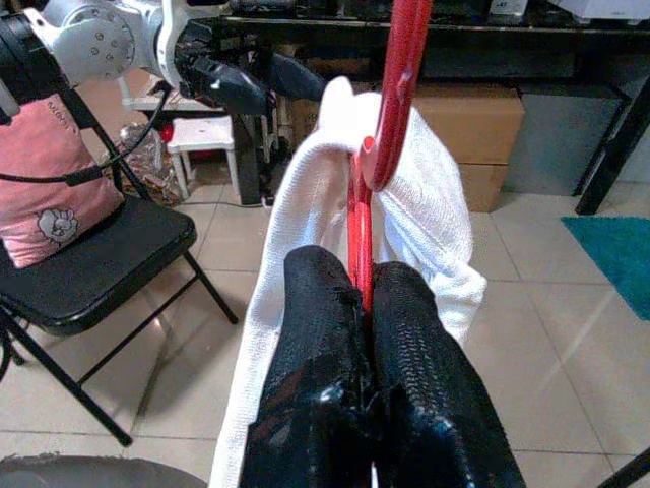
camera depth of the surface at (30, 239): 33.2 inches.
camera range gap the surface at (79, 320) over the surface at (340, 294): 27.4 inches.
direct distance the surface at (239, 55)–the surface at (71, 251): 30.1 inches.
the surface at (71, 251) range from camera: 34.7 inches.
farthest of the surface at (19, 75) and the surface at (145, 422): The surface at (145, 422).
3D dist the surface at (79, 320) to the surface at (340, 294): 33.3 inches.
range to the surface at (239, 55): 12.0 inches.
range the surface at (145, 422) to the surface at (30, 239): 18.6 inches.
